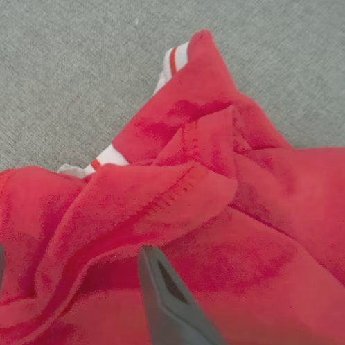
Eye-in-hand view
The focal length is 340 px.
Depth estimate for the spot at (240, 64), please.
Roughly 18.7 centimetres.

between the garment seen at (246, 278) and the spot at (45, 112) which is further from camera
The spot at (45, 112).

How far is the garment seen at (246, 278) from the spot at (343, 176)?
Roughly 5.7 centimetres.

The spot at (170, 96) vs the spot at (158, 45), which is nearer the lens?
The spot at (170, 96).

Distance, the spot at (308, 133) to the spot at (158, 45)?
Roughly 8.2 centimetres.

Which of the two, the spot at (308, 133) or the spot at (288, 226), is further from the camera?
The spot at (308, 133).

